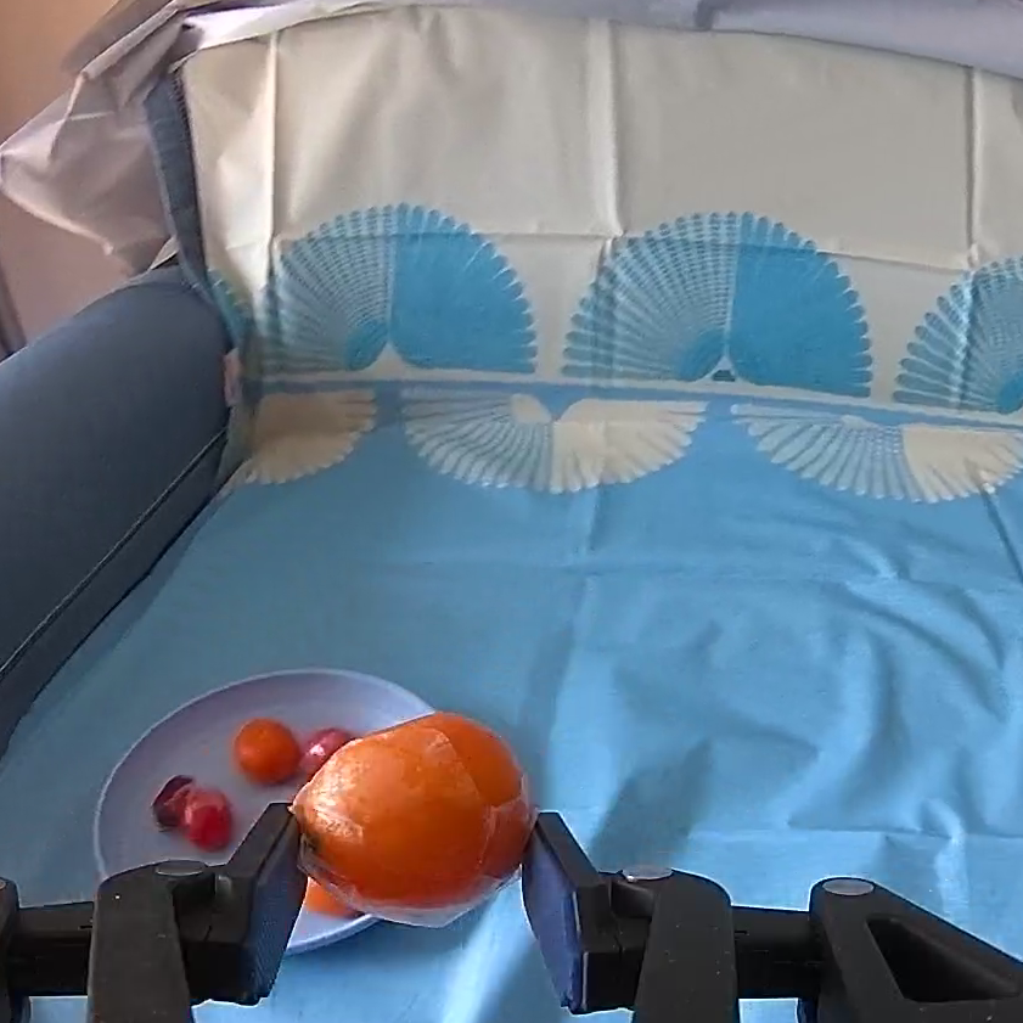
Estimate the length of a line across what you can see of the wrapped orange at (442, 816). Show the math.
Actual size ≈ 3.3 cm
Edges: (303, 842), (529, 801)
Apparent size = sqrt((529 - 303)^2 + (842 - 801)^2) = 230 px
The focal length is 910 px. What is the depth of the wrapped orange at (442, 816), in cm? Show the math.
Depth = focal length * actual size / apparent size = 910 * 3.3 / 230 = 13.1 cm
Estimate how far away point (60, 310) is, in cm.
116.4
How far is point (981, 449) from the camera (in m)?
0.659
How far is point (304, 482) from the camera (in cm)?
78.6
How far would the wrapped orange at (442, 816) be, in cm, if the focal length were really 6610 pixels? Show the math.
Depth = focal length * actual size / apparent size = 6610 * 3.3 / 230 = 94.8 cm
